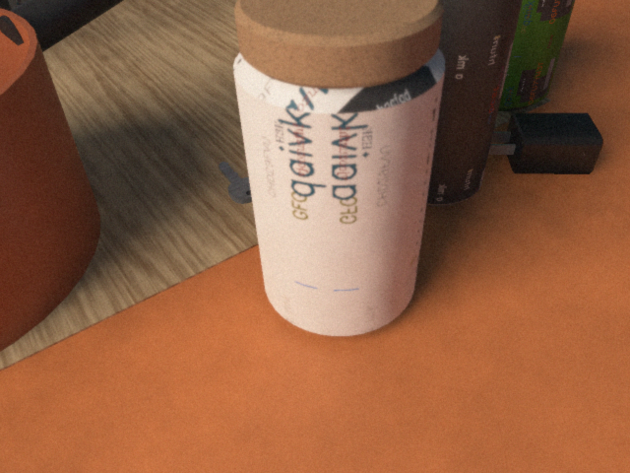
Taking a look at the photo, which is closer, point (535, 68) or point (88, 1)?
point (88, 1)

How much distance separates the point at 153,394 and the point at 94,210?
4.32 inches

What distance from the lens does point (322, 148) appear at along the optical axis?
15.9cm

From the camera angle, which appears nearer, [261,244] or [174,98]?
[261,244]

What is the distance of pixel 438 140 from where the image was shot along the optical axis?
25.3 cm

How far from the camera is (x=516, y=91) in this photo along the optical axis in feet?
1.104

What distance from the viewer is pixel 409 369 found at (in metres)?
0.214

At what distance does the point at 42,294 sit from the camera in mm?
233

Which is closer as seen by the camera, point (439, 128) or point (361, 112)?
point (361, 112)

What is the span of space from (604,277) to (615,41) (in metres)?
0.271

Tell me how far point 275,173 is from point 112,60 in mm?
320

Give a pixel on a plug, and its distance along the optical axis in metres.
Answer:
(549, 143), 0.287 metres

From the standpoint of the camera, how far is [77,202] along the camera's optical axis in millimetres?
248

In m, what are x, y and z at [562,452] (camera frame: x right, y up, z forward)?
(0.086, -0.075, 0.188)

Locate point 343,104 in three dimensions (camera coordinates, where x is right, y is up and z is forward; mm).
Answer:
(8, 37, 150)

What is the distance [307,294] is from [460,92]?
112 mm

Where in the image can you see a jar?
(339,152)

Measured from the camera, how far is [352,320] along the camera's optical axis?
0.213m

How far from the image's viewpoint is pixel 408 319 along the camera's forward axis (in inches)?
9.14
